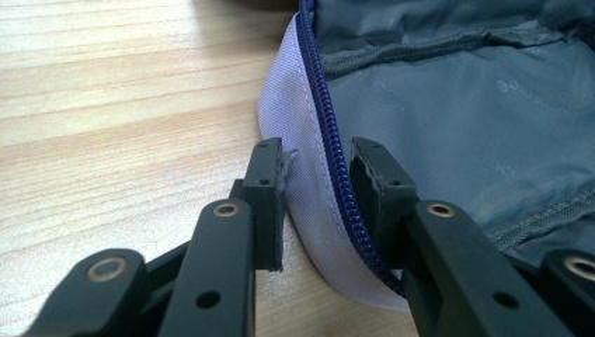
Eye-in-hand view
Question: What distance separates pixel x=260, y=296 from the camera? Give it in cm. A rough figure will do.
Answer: Approximately 10 centimeters

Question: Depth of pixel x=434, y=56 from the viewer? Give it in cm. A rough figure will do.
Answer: Approximately 15 centimeters

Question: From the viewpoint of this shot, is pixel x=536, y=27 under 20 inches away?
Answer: Yes

